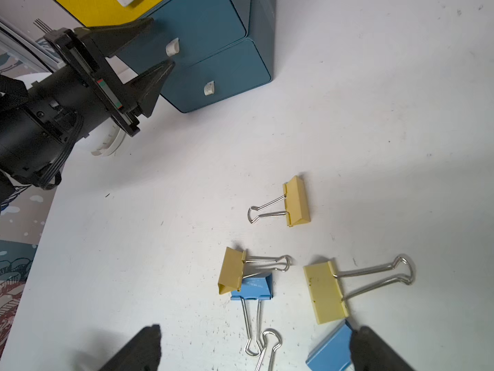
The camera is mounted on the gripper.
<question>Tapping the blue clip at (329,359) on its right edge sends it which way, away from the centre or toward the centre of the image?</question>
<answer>toward the centre</answer>
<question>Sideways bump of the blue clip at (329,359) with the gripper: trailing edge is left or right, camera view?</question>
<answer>left</answer>
